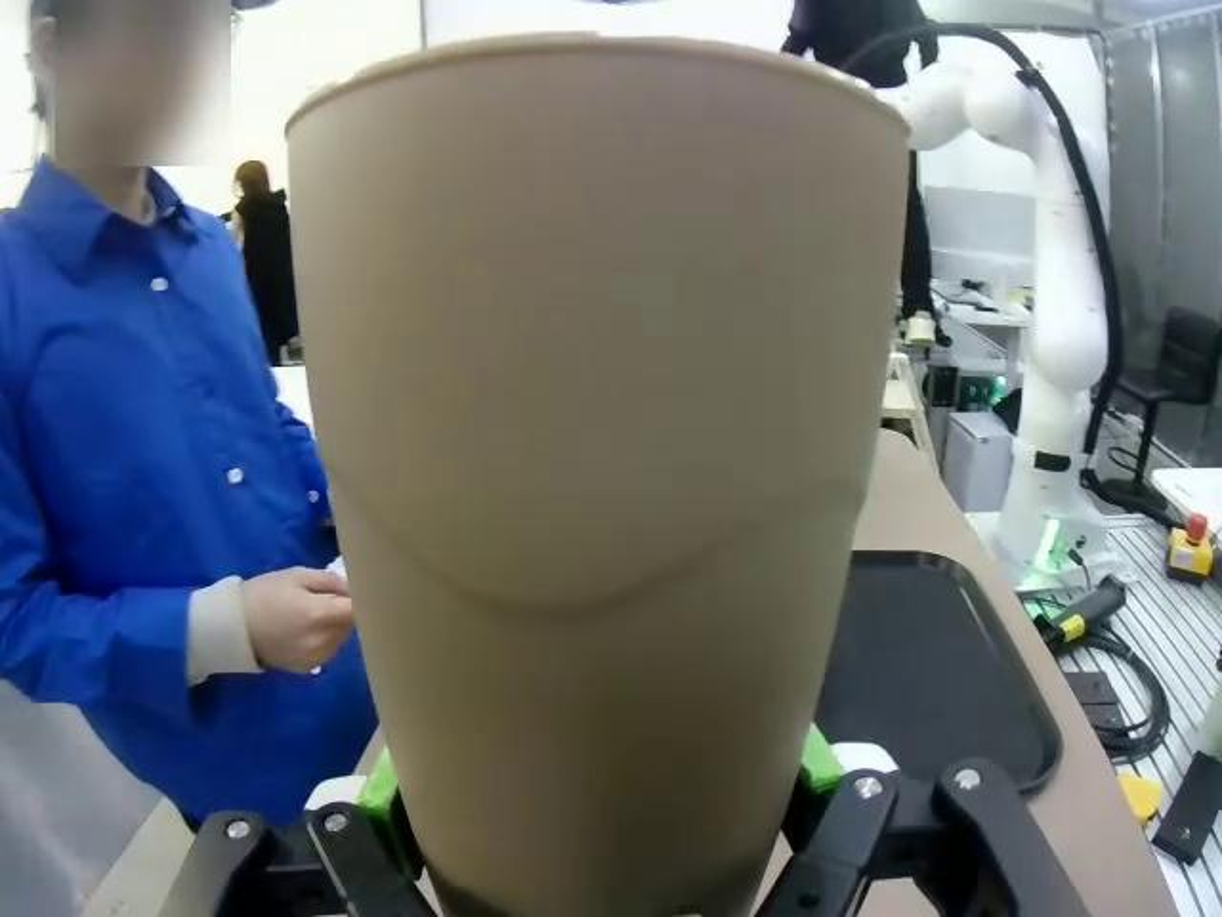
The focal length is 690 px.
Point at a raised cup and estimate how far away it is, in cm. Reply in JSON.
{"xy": [594, 440], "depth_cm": 6.0}
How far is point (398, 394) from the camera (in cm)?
6.2
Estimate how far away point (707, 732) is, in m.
0.076
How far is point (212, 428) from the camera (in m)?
0.555
